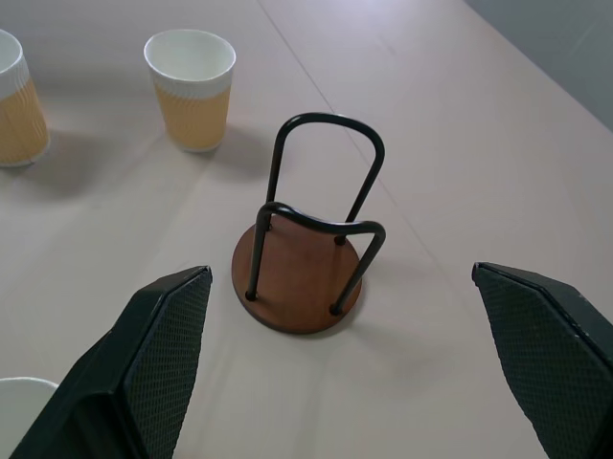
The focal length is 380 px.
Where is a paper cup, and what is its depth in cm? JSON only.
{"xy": [190, 62], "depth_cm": 33.4}
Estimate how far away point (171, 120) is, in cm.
33.0
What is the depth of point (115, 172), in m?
0.325
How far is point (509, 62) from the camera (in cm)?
60.0
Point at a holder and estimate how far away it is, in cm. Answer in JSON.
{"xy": [297, 281], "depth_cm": 29.3}
